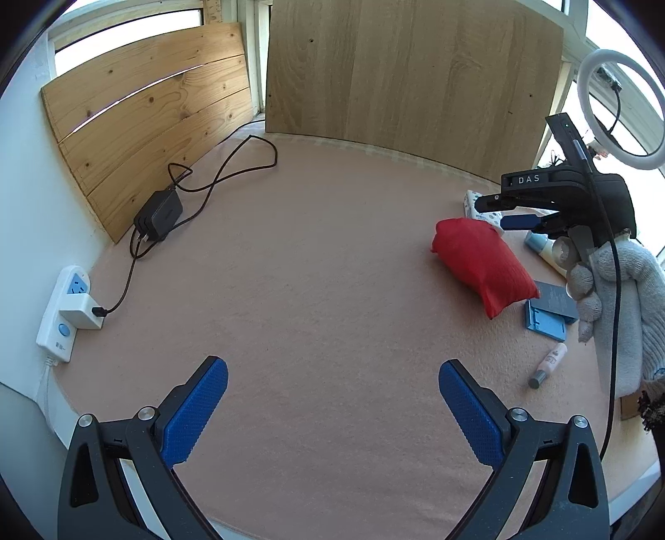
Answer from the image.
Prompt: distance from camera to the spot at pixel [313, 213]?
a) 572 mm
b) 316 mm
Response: b) 316 mm

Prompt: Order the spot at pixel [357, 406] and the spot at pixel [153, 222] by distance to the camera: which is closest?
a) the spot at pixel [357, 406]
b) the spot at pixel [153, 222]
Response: a) the spot at pixel [357, 406]

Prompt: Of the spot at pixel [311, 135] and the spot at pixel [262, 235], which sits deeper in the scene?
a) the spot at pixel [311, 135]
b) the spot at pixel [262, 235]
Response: a) the spot at pixel [311, 135]

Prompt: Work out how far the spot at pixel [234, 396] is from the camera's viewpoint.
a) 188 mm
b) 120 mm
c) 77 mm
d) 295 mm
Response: a) 188 mm

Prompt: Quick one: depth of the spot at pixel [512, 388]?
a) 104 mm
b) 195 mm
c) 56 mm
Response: b) 195 mm

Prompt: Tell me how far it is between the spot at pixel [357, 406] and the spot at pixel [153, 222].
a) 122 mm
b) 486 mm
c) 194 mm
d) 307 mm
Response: d) 307 mm

